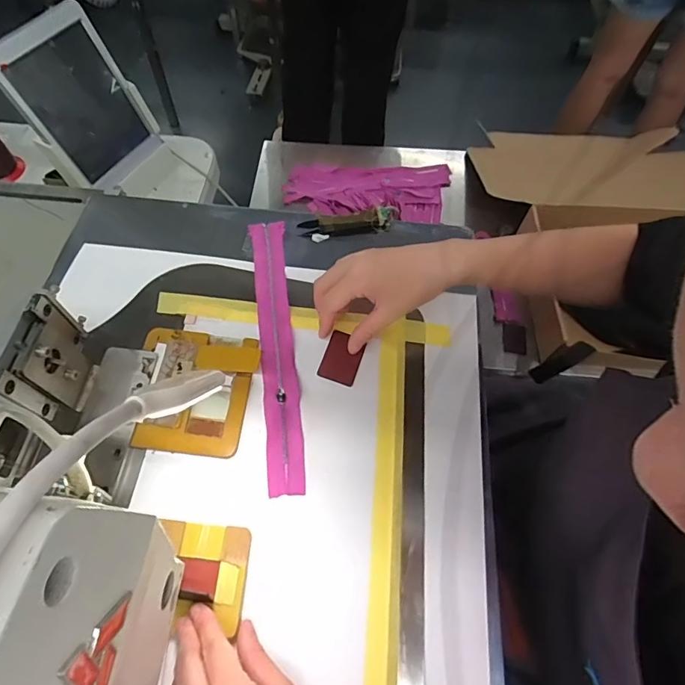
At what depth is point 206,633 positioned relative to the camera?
31.8cm

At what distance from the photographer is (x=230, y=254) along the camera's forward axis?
1.624ft

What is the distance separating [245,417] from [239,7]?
7.964 feet

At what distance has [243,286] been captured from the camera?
18.74 inches

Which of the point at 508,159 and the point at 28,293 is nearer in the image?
the point at 28,293

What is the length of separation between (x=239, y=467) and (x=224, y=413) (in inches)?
1.95

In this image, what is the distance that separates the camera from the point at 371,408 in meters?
0.418

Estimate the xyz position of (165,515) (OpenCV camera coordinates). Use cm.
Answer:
(-14.4, 13.7, 37.5)

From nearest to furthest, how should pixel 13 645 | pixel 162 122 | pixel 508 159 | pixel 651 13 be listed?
pixel 13 645 → pixel 508 159 → pixel 651 13 → pixel 162 122

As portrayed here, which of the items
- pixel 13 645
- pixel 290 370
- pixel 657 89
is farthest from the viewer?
pixel 657 89

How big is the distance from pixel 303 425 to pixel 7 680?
287mm

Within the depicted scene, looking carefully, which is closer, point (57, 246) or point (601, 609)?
point (601, 609)

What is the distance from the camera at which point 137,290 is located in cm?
46.9

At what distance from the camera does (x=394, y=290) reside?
40.6cm

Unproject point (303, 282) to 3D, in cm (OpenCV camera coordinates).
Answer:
(-4.2, -6.5, 47.9)

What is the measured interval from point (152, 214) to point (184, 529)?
348mm

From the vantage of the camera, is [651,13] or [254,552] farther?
[651,13]

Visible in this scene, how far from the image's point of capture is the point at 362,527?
0.384m

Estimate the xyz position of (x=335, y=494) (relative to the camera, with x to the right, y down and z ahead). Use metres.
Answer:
(-0.007, 0.123, 0.390)

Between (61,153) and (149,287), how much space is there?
0.904 ft

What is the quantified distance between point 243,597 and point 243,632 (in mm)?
22

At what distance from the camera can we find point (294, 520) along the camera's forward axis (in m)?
0.381

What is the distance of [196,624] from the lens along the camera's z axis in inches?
12.81
